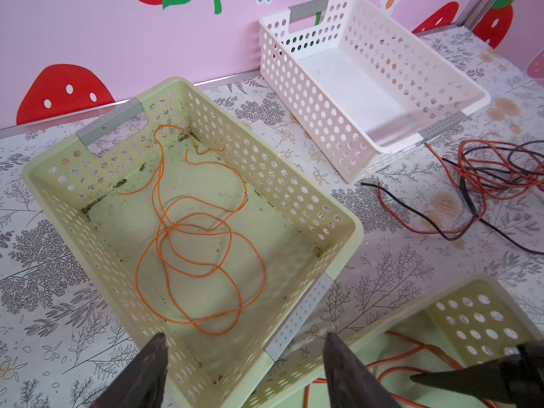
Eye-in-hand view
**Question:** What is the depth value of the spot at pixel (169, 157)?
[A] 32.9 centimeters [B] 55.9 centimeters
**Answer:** A

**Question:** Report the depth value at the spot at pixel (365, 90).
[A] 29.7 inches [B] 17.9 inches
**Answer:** B

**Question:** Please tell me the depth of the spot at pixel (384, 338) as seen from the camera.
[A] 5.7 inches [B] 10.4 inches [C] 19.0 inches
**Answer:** B

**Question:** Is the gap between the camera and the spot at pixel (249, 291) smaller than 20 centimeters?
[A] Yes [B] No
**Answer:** B

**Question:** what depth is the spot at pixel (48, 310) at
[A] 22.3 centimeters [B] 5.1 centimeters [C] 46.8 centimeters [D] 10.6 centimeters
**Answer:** A

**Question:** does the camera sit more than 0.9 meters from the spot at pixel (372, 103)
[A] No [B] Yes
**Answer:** A

